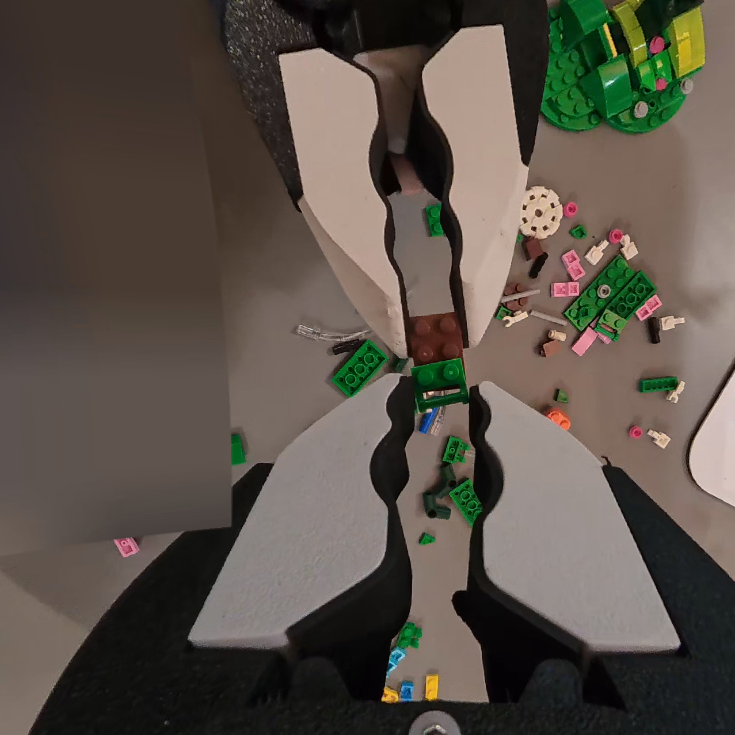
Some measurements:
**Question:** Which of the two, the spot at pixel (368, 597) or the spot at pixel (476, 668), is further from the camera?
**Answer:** spot at pixel (476, 668)

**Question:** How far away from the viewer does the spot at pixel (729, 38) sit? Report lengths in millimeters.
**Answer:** 260

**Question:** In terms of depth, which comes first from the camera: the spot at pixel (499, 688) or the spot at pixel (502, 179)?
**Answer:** spot at pixel (502, 179)

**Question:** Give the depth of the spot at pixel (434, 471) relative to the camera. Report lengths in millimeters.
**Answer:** 281

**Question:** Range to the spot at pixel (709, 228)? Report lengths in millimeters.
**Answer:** 267

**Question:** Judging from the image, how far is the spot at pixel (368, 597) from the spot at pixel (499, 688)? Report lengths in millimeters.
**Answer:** 300

